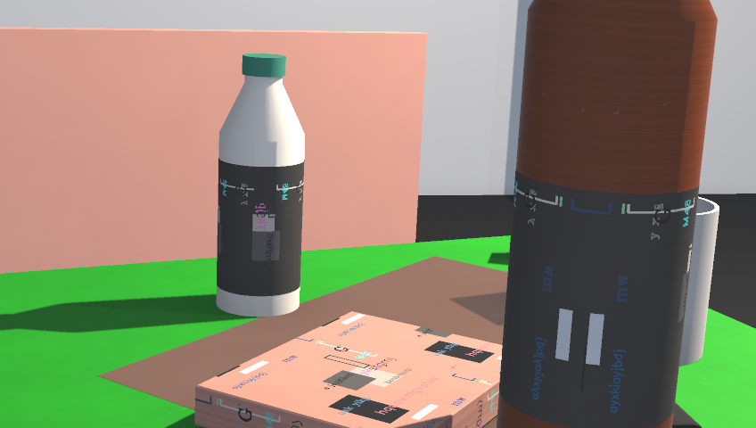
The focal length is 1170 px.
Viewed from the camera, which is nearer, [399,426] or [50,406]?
[399,426]

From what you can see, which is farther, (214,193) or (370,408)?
(214,193)

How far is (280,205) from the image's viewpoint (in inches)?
31.83

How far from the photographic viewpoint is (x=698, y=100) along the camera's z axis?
1.753ft

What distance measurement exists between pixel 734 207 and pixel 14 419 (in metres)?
4.28

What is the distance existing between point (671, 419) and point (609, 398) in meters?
0.05

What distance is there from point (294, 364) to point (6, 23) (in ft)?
12.01

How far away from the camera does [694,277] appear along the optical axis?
0.75m

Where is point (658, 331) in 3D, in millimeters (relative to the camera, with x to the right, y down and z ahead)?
(132, 55, 551)

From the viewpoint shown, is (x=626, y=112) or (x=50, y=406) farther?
(x=50, y=406)

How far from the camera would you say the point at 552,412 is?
560 millimetres

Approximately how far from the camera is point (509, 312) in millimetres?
579

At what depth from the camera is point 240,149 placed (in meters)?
0.80

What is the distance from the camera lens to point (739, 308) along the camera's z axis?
3.28 m

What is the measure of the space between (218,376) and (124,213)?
589mm

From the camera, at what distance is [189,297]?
0.86 meters

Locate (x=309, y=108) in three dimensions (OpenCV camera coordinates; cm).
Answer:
(-7.3, -11.4, 126.3)
